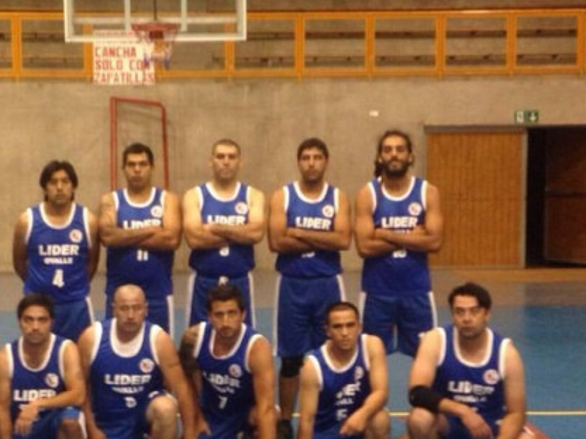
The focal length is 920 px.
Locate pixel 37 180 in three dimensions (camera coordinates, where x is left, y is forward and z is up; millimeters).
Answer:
(3918, 13802, 599)

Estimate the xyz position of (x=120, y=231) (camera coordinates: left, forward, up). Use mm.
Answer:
(1093, 5752, -75)

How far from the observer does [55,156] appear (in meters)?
13.8

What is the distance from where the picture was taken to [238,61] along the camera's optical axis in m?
14.7

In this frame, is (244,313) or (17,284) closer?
(244,313)

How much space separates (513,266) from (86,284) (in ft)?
34.4

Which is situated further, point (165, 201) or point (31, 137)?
point (31, 137)

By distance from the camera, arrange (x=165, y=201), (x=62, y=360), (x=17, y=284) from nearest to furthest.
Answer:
(x=62, y=360)
(x=165, y=201)
(x=17, y=284)

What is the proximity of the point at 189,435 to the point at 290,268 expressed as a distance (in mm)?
1427

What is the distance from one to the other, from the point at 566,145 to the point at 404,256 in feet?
38.0

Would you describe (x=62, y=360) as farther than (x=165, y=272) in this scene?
No

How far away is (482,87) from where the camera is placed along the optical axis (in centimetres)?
1474

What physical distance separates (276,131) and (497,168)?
3585 mm

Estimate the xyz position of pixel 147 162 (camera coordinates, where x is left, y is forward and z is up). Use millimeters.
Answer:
(908, 5674, 357)

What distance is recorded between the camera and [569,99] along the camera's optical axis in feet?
48.9

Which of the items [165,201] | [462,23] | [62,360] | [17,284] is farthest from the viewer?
[462,23]

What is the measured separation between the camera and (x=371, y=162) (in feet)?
47.9

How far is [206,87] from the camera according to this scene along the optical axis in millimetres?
14095

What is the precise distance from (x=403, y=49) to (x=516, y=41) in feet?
5.81

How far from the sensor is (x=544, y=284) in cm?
1330

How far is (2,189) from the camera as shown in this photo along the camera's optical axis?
45.1ft

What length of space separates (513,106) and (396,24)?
89.8 inches

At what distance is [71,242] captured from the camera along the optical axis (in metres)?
5.77
